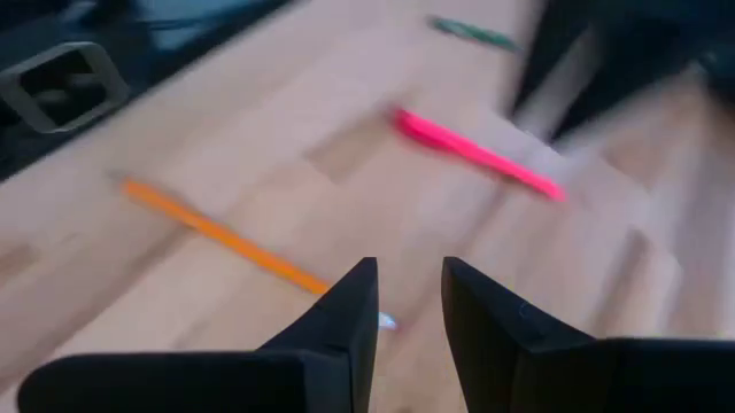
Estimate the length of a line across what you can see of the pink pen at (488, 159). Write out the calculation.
Actual span ~ 13.5 cm
Edge pixels: (397, 119), (563, 192)
Apparent span = sqrt((563 - 397)**2 + (192 - 119)**2) = 181 px
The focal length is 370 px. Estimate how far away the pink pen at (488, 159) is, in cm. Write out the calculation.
Depth = focal length * actual span / apparent span = 370 * 13.5 / 181 = 27.6 cm
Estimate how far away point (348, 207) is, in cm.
23.8
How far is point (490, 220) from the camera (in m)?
0.256
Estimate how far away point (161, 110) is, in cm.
23.9
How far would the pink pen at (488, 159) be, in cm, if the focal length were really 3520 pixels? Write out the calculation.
Depth = focal length * actual span / apparent span = 3520 * 13.5 / 181 = 262.5 cm
